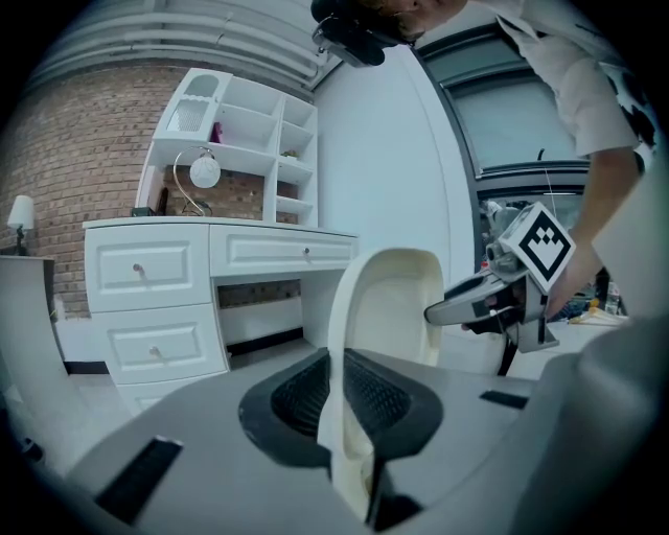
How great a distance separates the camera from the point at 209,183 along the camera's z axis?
540mm

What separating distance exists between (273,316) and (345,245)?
793mm

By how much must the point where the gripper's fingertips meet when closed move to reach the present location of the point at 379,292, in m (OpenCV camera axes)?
(0.036, -0.031, 0.036)

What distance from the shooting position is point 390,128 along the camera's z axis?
71.7cm

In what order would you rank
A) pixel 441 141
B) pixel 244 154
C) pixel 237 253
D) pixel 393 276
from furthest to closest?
1. pixel 244 154
2. pixel 441 141
3. pixel 237 253
4. pixel 393 276

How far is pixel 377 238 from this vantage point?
87.1 cm

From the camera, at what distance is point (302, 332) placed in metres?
1.256

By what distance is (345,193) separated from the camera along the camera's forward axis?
3.418ft

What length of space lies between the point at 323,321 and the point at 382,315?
931 mm

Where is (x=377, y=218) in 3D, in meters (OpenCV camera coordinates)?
(0.252, -0.286, 0.861)

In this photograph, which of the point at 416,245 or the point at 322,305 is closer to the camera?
the point at 416,245

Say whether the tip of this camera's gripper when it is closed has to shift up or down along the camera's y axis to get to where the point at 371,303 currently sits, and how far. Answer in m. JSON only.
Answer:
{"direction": "up", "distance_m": 0.021}

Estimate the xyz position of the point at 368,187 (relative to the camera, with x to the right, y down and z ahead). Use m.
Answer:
(0.212, -0.496, 0.888)

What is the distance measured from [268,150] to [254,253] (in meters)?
0.900

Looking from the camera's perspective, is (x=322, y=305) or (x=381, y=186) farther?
(x=322, y=305)

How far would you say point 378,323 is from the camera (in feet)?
0.470

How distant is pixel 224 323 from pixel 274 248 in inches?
30.51

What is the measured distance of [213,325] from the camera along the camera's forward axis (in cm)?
37.3

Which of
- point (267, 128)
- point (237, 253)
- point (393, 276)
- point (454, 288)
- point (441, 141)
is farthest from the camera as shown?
point (267, 128)

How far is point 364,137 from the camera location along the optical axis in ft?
2.844

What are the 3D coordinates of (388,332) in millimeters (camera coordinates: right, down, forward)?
(55, 64, 147)

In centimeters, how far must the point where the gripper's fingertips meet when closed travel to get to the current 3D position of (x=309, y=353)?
106.5

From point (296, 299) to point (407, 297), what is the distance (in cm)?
115.7

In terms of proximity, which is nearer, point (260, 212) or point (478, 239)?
point (478, 239)

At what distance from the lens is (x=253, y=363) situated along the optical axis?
2.798ft

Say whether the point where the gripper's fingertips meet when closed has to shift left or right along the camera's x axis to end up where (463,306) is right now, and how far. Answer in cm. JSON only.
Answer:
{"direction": "right", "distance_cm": 12.8}

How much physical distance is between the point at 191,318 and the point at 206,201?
87.6 centimetres
